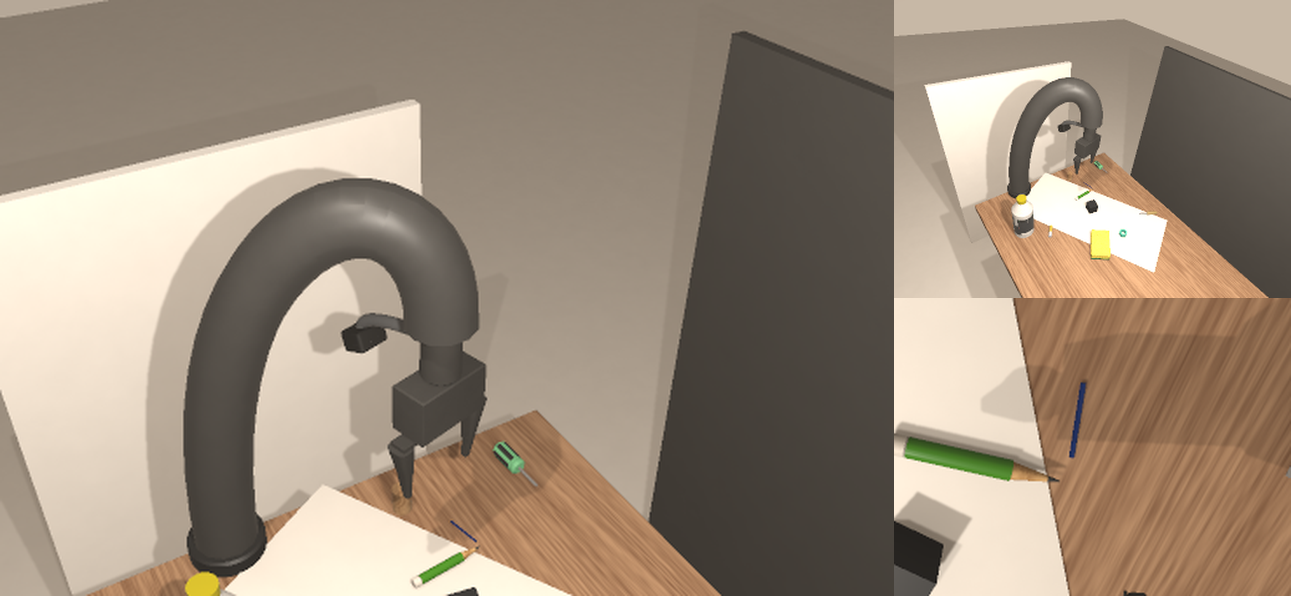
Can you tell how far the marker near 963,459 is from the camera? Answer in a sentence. From where the picture was taken, the marker near 963,459 is about 25cm away.
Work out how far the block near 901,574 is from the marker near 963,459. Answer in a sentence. Going straight from the block near 901,574 to the marker near 963,459 covers 7cm.
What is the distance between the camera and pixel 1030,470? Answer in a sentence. Pixel 1030,470 sits 27cm from the camera.
